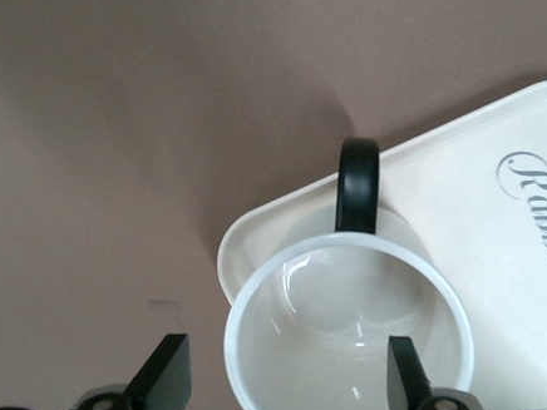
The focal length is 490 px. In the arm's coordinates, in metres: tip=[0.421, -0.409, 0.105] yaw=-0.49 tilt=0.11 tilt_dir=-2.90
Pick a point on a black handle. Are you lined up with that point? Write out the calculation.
Black handle: pixel (356, 198)
Going straight down, the gripper lands at: (313, 274)
Offset right in the image ~ 0.024 m
Offset up in the image ~ 0.053 m
Image right, in the arm's axes = (cos(yaw), sin(yaw)) = (cos(-0.49), sin(-0.49)) = (0.882, -0.471)
Image up, in the arm's axes = (-sin(yaw), cos(yaw)) = (0.471, 0.882)
Move = offset right * image right + offset up * image up = 0.024 * (0.882, -0.471) + 0.053 * (0.471, 0.882) = (0.046, 0.035) m
New position = tip + move = (0.421, -0.409) + (0.046, 0.035) = (0.467, -0.374) m
Distance to move = sqrt(0.046**2 + 0.035**2) = 0.058 m
Lined up (within 0.02 m)? 0.058 >= 0.02, so no
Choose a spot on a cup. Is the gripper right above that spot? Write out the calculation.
Cup: pixel (318, 311)
Going straight down, the gripper lands at: (313, 274)
Offset right in the image ~ 0.001 m
Offset up in the image ~ -0.022 m
Image right, in the arm's axes = (cos(yaw), sin(yaw)) = (cos(-0.49), sin(-0.49)) = (0.882, -0.471)
Image up, in the arm's axes = (-sin(yaw), cos(yaw)) = (0.471, 0.882)
Move = offset right * image right + offset up * image up = 0.001 * (0.882, -0.471) + (-0.022) * (0.471, 0.882) = (-0.009, -0.020) m
New position = tip + move = (0.421, -0.409) + (-0.009, -0.020) = (0.412, -0.429) m
Distance to move = sqrt((-0.009)**2 + (-0.020)**2) = 0.022 m
Lined up (within 0.02 m)? 0.022 >= 0.02, so no
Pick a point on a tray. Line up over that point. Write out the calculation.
Tray: pixel (527, 198)
Going straight down, the gripper lands at: (313, 274)
Offset right in the image ~ 0.112 m
Offset up in the image ~ 0.041 m
Image right, in the arm's axes = (cos(yaw), sin(yaw)) = (cos(-0.49), sin(-0.49)) = (0.882, -0.471)
Image up, in the arm's axes = (-sin(yaw), cos(yaw)) = (0.471, 0.882)
Move = offset right * image right + offset up * image up = 0.112 * (0.882, -0.471) + 0.041 * (0.471, 0.882) = (0.118, -0.017) m
New position = tip + move = (0.421, -0.409) + (0.118, -0.017) = (0.539, -0.426) m
Distance to move = sqrt(0.118**2 + (-0.017)**2) = 0.119 m
Lined up to begin with (within 0.02 m)? 0.119 >= 0.02, so no
